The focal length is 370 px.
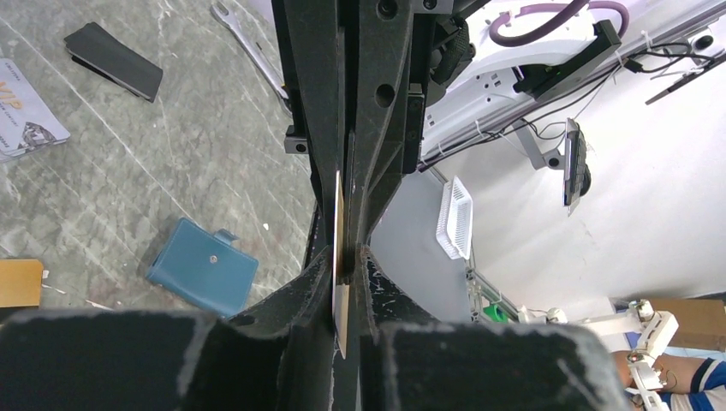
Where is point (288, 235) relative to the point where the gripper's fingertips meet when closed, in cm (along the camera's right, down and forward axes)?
(-9.9, 2.2, 38.5)

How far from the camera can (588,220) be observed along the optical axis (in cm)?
154.0

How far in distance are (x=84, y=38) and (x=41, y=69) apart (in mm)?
68

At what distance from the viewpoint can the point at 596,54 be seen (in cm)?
39.8

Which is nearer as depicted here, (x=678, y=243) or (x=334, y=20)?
(x=334, y=20)

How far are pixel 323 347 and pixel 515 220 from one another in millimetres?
1617

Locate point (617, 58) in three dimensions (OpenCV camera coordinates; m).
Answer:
(0.517, -0.302, 0.739)

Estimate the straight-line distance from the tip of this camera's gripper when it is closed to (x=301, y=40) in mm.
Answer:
88

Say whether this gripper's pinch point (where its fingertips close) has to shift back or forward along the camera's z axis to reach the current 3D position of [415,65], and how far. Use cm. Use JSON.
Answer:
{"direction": "forward", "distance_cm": 3.6}

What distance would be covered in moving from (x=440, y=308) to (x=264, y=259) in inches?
17.68

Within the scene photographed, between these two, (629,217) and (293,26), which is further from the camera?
(629,217)

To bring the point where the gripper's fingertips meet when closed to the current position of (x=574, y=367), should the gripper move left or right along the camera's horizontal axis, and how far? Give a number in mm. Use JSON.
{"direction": "right", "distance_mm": 24}

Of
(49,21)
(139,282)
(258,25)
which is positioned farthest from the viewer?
(258,25)

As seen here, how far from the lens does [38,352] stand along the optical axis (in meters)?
0.032

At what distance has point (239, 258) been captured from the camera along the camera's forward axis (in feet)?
1.409

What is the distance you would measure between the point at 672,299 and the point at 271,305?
2.672 m

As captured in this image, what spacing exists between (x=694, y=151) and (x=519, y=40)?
127.9 centimetres

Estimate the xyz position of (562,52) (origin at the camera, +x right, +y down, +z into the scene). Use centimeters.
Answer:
(21.4, -16.5, 39.0)

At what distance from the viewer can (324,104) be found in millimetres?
156

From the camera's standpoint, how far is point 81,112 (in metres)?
0.377

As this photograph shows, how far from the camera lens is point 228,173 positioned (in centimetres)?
49.2

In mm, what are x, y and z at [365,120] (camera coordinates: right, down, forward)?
(2, -37, 155)

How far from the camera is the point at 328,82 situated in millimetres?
154

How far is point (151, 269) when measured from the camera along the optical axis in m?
0.353

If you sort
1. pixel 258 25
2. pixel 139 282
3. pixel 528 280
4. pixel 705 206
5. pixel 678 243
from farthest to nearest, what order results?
pixel 528 280
pixel 678 243
pixel 705 206
pixel 258 25
pixel 139 282

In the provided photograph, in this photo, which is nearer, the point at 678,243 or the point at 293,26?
the point at 293,26

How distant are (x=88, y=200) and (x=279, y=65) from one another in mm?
435
